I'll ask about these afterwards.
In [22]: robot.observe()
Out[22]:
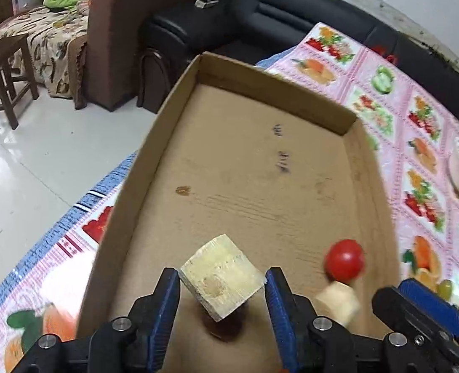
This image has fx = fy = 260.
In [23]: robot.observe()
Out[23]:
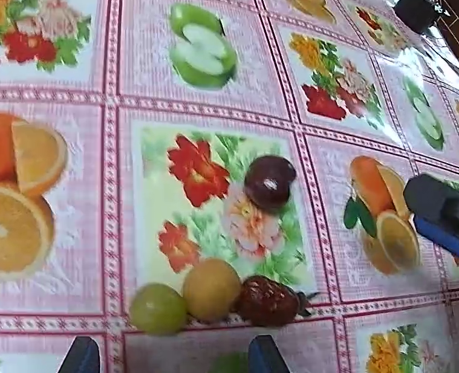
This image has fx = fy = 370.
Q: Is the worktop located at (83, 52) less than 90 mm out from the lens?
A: nope
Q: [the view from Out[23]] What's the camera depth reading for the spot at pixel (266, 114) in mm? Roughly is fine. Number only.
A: 243
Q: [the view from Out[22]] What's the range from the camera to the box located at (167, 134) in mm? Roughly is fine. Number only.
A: 213
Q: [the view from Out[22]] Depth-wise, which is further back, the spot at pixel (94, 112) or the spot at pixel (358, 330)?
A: spot at pixel (94, 112)
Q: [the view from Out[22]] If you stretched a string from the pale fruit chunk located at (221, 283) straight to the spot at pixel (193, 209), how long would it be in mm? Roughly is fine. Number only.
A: 89
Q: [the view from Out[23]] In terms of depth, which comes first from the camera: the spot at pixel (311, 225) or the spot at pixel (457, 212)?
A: spot at pixel (457, 212)
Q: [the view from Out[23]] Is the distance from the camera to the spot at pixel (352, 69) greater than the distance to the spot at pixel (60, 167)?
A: yep
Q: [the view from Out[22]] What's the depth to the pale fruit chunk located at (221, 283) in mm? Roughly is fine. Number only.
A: 105
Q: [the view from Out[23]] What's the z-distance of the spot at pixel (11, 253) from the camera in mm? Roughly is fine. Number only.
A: 140
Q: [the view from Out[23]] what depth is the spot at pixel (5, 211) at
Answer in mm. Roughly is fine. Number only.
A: 147
